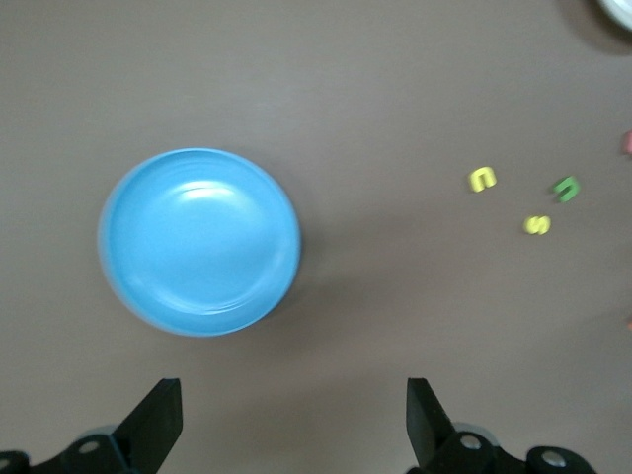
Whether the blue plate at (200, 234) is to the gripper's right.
no
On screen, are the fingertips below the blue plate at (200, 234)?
yes
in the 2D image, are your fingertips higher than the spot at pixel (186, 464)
yes
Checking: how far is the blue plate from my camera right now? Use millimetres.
408 mm
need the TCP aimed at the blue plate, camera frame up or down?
up
